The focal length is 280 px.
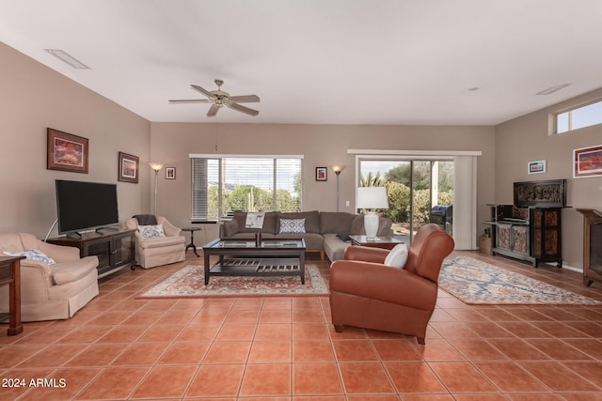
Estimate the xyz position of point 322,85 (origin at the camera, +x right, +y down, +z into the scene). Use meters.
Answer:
(0.32, -1.71, 4.21)

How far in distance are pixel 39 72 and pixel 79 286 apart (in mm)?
2763

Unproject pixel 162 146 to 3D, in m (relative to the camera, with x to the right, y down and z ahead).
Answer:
(-3.07, -1.21, 6.27)

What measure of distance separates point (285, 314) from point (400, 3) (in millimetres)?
3037

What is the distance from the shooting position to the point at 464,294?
345 cm

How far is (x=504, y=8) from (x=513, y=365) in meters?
2.87

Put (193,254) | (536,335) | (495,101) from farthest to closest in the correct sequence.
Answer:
(193,254) > (495,101) > (536,335)

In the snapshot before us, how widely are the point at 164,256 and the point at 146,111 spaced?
2.87m

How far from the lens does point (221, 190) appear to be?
6406 mm

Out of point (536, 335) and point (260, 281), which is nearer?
point (536, 335)

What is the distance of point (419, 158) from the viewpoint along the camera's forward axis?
6477mm

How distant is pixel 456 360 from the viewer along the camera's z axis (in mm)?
2076

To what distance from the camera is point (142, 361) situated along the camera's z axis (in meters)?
2.04

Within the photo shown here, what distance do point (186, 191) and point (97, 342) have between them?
433cm

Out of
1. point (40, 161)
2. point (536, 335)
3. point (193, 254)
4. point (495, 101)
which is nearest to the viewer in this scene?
point (536, 335)

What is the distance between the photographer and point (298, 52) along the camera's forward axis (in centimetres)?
323

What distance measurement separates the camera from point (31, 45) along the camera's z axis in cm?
314

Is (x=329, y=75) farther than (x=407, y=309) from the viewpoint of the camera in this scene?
Yes

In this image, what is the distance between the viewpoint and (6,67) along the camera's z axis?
3.15 metres

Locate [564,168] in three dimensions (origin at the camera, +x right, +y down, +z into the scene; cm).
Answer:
(444, -54, 477)

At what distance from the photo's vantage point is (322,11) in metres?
2.50

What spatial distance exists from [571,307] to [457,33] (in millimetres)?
3164

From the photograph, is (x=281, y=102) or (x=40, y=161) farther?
(x=281, y=102)
